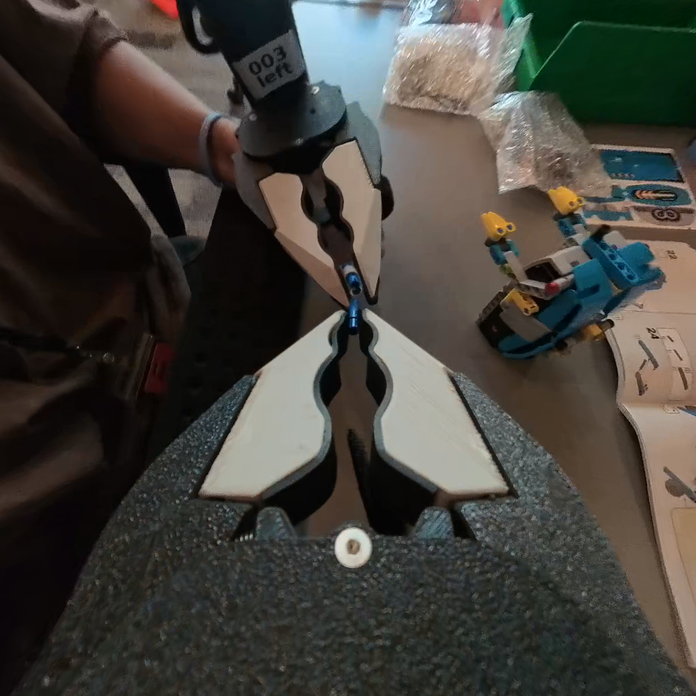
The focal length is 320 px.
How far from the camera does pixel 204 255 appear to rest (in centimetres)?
30.4

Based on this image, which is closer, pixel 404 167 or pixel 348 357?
pixel 348 357

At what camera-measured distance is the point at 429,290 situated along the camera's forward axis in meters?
0.317

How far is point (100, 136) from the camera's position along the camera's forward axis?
32.5 cm

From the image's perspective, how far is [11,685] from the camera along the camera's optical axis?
21.3 cm

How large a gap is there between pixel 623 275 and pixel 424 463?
0.201 metres

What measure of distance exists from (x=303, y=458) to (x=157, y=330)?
0.366m

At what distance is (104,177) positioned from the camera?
12.26 inches

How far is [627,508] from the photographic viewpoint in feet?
0.817

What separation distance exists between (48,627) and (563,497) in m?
0.377

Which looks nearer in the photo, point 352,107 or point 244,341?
point 352,107

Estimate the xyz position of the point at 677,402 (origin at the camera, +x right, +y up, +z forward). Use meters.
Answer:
(0.295, -0.048, 0.274)

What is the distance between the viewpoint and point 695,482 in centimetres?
24.6

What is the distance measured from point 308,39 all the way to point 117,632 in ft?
2.103

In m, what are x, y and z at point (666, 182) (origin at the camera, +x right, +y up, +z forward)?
(0.389, 0.201, 0.373)

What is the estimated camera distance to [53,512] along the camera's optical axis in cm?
25.8

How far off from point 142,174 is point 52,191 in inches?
7.69

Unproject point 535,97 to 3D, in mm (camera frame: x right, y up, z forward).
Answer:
(213, 284, 351)

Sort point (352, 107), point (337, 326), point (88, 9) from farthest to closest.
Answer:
point (88, 9) > point (352, 107) > point (337, 326)

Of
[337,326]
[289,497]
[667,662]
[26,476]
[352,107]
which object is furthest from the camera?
[26,476]

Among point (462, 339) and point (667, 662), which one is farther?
point (462, 339)

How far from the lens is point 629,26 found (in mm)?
308

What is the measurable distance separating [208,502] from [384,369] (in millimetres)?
57
